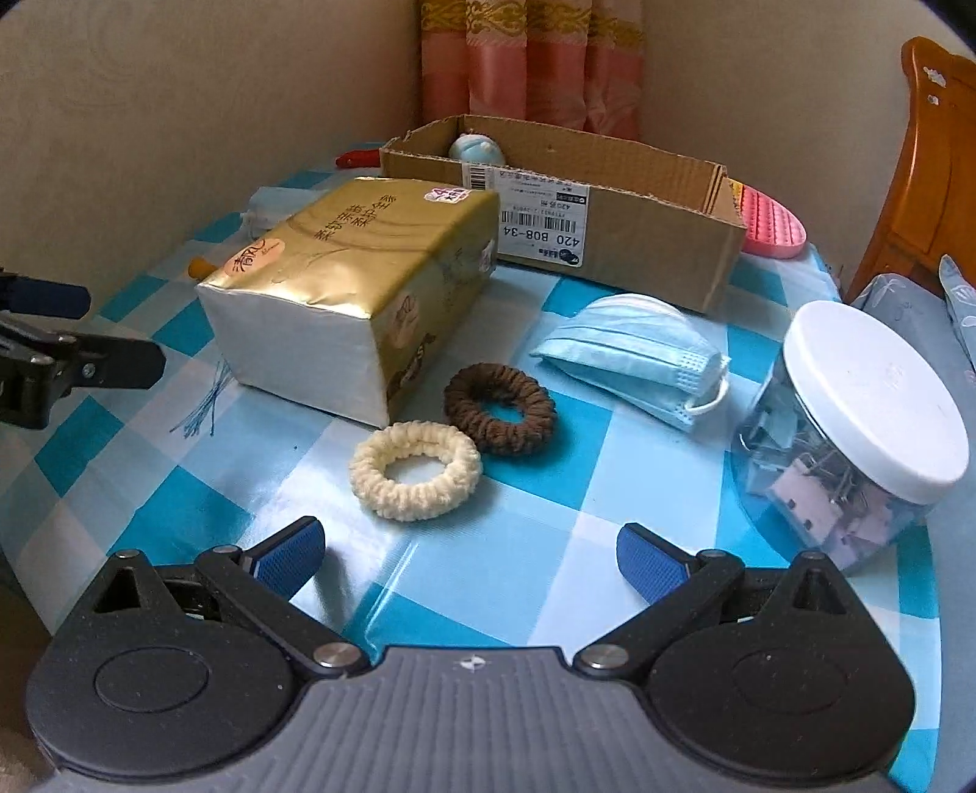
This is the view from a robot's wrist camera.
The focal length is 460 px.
* **width (the cream scrunchie) (inches):** 1.9
* **line length the box located at (632, 216) to the cream scrunchie located at (412, 438) (inches):** 6.8
* **the cream scrunchie depth (from camera) (inches):** 6.9
* **lens-to-box located at (632, 216) distance (inches):** 8.9
